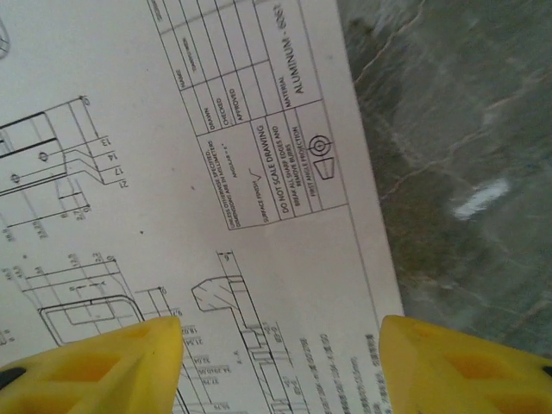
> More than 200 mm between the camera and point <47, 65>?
No
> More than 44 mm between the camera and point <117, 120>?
Yes
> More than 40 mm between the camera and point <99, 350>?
Yes
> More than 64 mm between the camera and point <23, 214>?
Yes
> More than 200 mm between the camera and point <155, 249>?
No
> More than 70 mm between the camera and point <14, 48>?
Yes
